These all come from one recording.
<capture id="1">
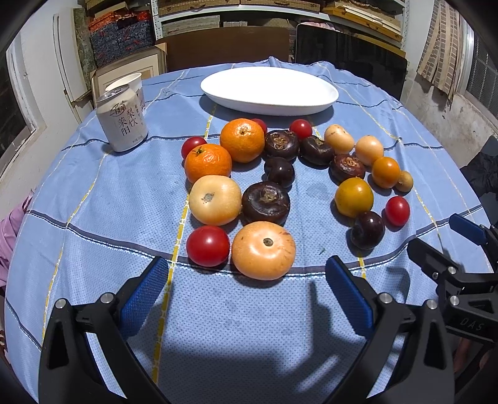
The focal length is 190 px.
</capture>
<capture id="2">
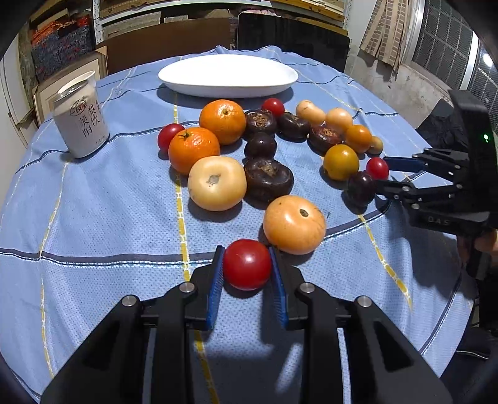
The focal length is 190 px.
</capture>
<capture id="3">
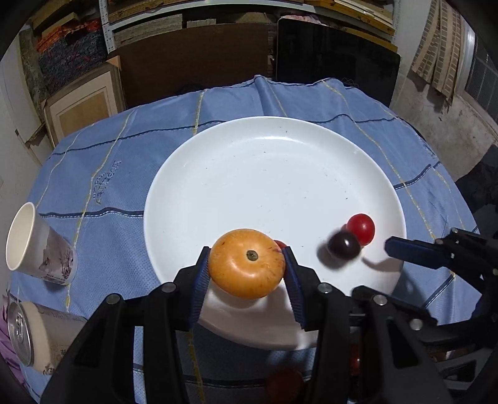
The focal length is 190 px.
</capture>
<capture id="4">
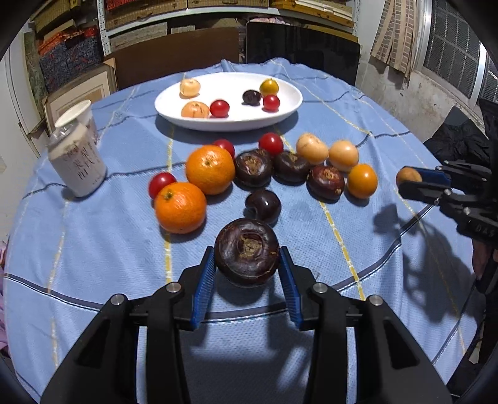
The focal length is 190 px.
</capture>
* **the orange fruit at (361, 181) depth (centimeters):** 17.6
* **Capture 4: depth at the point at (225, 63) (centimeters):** 47.4
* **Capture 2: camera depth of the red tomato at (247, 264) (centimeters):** 9.8
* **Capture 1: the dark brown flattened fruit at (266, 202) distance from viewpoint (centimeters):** 15.1
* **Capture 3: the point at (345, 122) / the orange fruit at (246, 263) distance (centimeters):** 31.1
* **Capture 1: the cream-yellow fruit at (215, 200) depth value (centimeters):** 14.2
